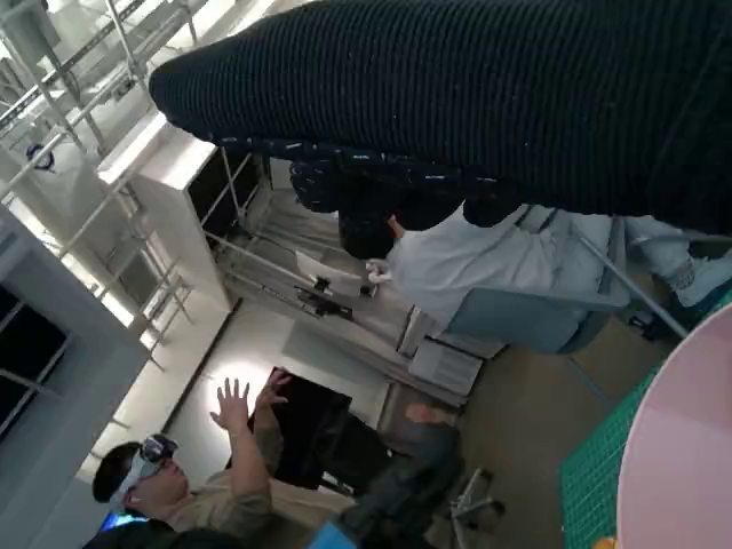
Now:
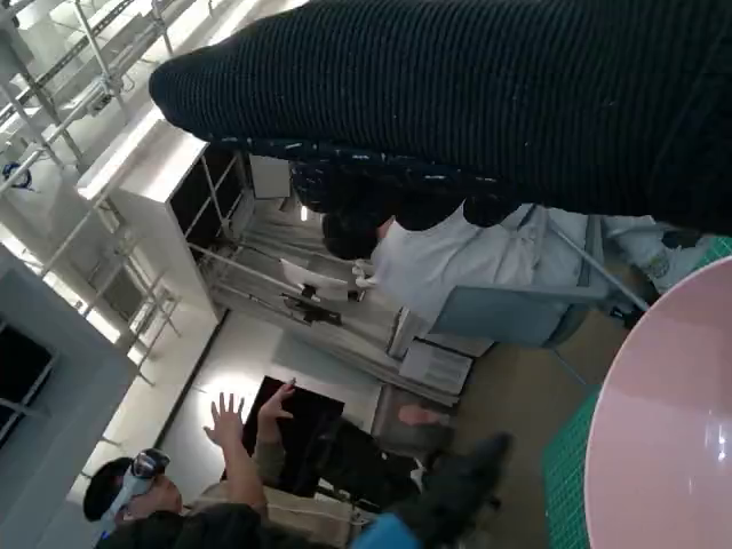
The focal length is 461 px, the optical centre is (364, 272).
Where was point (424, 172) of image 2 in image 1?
on the gripper
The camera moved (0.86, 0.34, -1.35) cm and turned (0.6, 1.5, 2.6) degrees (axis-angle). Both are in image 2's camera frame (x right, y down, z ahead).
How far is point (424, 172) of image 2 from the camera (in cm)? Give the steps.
Same point in image 1: it moves with the camera, so can't triangulate
Depth by eye ≈ 7.8 cm
